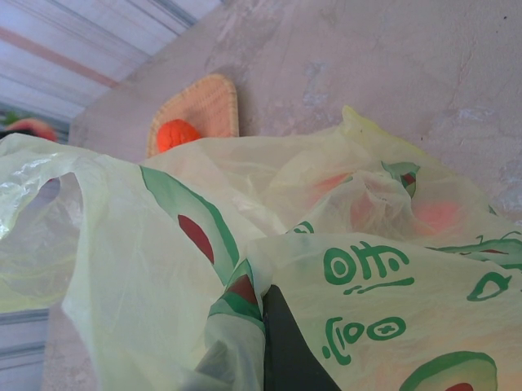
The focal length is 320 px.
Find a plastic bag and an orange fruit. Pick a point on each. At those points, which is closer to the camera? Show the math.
Plastic bag: pixel (404, 227), depth ≈ 22.9 cm
Orange fruit: pixel (176, 132), depth ≈ 43.0 cm
Depths: 22.9 < 43.0
Closer to the camera: plastic bag
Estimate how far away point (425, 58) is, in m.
0.290
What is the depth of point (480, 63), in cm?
26.1
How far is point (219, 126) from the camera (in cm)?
43.4
